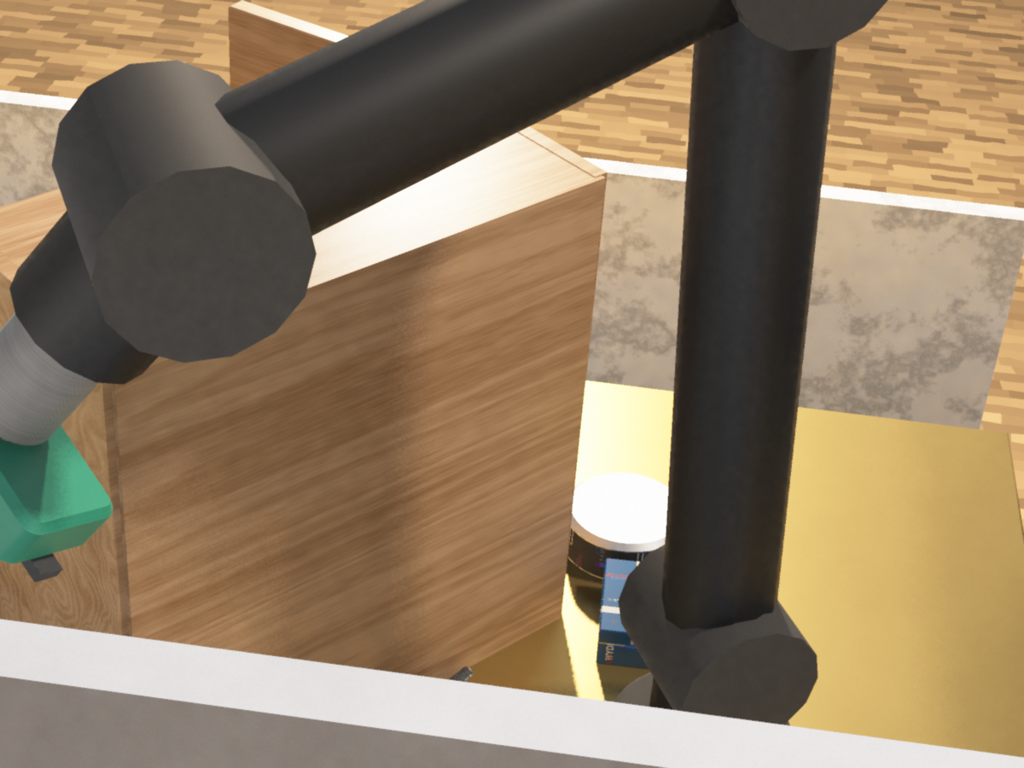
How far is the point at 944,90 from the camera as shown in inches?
157.02

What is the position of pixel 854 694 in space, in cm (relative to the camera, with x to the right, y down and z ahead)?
(21.7, 19.7, 119.8)

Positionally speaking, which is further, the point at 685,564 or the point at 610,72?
the point at 685,564

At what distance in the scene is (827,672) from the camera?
1213 millimetres

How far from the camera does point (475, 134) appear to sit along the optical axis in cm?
75.3

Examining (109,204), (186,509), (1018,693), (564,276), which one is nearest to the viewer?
(109,204)

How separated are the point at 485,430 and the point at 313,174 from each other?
1.288 feet

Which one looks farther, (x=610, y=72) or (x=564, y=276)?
(x=564, y=276)

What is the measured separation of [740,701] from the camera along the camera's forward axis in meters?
1.045

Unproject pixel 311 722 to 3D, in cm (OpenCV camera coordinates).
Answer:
(-4.9, 8.3, 46.4)

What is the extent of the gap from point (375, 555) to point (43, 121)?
670 millimetres

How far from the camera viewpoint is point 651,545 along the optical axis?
125.6 cm

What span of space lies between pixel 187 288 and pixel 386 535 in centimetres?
40.0

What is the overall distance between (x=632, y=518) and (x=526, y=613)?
0.366ft

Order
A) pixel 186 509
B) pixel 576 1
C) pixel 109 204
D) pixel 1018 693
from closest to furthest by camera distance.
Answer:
pixel 109 204, pixel 576 1, pixel 186 509, pixel 1018 693

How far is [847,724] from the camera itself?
3.858 ft

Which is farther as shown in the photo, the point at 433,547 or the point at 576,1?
the point at 433,547

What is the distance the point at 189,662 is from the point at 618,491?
0.836 meters

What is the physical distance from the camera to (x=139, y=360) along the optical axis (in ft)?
2.445

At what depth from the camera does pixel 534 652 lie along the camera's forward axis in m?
1.212

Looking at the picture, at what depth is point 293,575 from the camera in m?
1.038

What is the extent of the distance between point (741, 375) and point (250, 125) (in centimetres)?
31.8

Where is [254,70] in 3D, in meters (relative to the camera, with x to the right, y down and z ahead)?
(-0.167, -0.204, 1.227)
